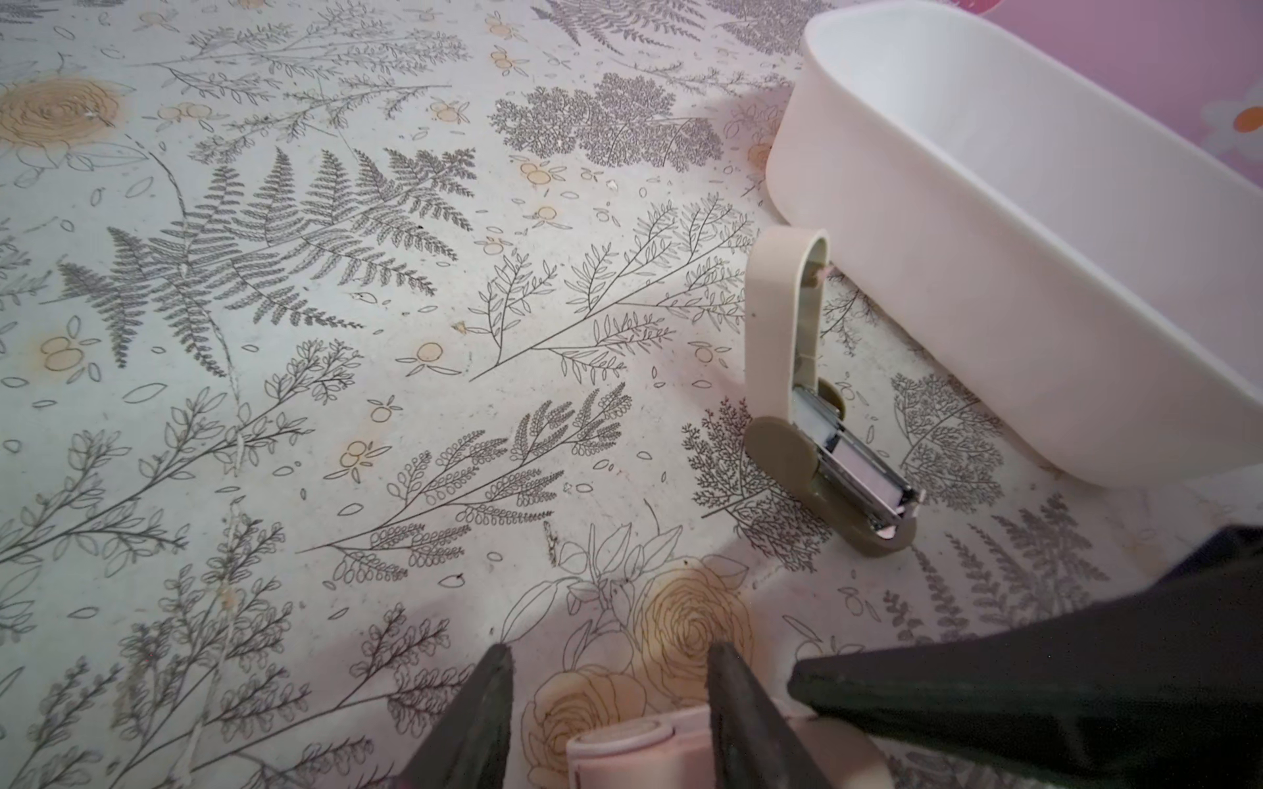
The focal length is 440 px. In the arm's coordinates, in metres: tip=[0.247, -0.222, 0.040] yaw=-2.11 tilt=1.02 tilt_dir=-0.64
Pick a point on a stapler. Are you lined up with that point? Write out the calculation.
Stapler: at (628, 744)
Going straight down, the gripper lands at: (590, 676)
Offset right in the image: about 0.008 m
Offset up in the image: about -0.015 m
Image right, in the arm's axes = (cos(yaw), sin(yaw)) = (cos(-2.11), sin(-2.11)) = (-0.513, -0.858)
Image up, in the arm's axes = (-sin(yaw), cos(yaw)) = (0.858, -0.513)
Move = offset right * image right + offset up * image up = 0.008 * (-0.513, -0.858) + (-0.015) * (0.858, -0.513) = (-0.017, 0.001) m
Target = tip + move = (0.247, -0.222) + (-0.017, 0.001) = (0.230, -0.221) m
Distance to move = sqrt((-0.017)^2 + 0.001^2) = 0.017 m
Lined up (within 0.02 m)? 0.017 < 0.02, so yes
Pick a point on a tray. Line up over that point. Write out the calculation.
Tray: at (1025, 274)
Going straight down, the gripper lands at: (590, 676)
Offset right in the image: about 0.147 m
Offset up in the image: about 0.112 m
Image right, in the arm's axes = (cos(yaw), sin(yaw)) = (cos(-2.11), sin(-2.11)) = (-0.513, -0.858)
Image up, in the arm's axes = (-sin(yaw), cos(yaw)) = (0.858, -0.513)
Move = offset right * image right + offset up * image up = 0.147 * (-0.513, -0.858) + 0.112 * (0.858, -0.513) = (0.021, -0.184) m
Target = tip + move = (0.247, -0.222) + (0.021, -0.184) = (0.268, -0.406) m
Distance to move = sqrt(0.021^2 + (-0.184)^2) = 0.185 m
Lined up before the move (within 0.02 m)? 0.185 >= 0.02, so no
